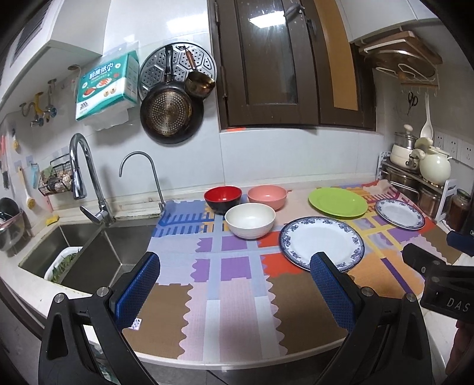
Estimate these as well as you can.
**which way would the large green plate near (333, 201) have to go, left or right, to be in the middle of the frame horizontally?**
left

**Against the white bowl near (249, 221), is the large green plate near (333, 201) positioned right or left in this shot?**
right

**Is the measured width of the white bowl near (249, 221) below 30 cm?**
yes

